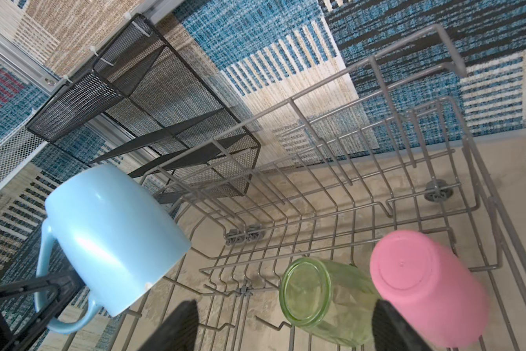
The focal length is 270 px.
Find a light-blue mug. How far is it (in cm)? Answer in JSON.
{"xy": [122, 242], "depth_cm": 21.2}
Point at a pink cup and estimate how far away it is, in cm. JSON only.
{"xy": [423, 280], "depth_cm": 20.1}
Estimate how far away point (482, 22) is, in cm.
32.2
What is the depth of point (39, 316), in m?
0.20
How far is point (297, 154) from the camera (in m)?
0.42
